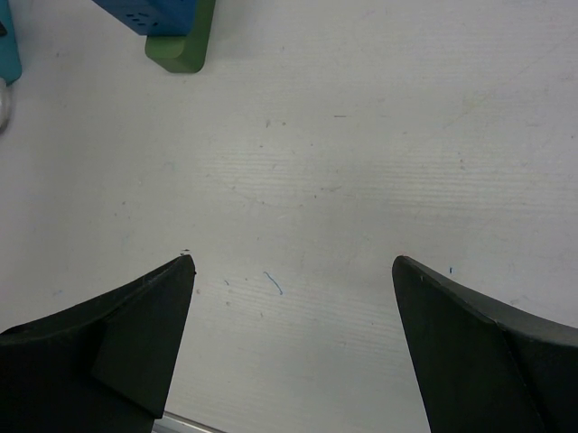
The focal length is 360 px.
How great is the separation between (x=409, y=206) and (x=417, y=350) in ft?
0.506

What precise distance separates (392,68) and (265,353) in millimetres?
246

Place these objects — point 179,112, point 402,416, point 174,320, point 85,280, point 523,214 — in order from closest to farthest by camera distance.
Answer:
point 174,320
point 523,214
point 402,416
point 179,112
point 85,280

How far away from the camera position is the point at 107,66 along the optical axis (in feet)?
1.220

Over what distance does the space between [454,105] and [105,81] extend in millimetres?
344

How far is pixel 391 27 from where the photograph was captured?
268mm

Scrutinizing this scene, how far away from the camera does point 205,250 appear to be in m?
0.317

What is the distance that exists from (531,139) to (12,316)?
54.0 cm

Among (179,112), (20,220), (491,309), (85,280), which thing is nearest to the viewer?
(491,309)

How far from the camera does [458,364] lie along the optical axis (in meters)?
0.090

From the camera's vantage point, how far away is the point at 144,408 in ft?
0.337

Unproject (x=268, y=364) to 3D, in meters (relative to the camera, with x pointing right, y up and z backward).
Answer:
(-0.023, -0.117, -0.290)

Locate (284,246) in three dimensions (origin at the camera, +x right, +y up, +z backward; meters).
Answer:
(-0.009, -0.020, -0.290)

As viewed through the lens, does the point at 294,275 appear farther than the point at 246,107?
No

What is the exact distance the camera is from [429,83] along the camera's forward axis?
0.256 metres

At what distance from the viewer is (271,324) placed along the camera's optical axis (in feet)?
0.954

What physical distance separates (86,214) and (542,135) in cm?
41.1

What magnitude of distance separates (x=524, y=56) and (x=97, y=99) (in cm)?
39.0

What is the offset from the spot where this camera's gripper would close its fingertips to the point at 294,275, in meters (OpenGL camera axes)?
(0.000, -0.025, -0.136)

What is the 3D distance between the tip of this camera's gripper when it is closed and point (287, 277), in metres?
0.141

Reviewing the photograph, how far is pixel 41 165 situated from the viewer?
40.2 centimetres

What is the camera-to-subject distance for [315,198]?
28.3cm

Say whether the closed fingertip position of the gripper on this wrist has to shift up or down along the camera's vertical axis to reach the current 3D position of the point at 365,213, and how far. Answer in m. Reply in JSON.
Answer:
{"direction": "up", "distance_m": 0.025}

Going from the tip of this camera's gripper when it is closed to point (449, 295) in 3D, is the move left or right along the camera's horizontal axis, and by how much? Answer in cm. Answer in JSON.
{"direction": "right", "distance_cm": 4.4}

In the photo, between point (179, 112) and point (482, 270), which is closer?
point (482, 270)

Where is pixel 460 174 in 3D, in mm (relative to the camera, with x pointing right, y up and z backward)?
(114, 33, -246)

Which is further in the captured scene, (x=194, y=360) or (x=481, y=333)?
(x=194, y=360)
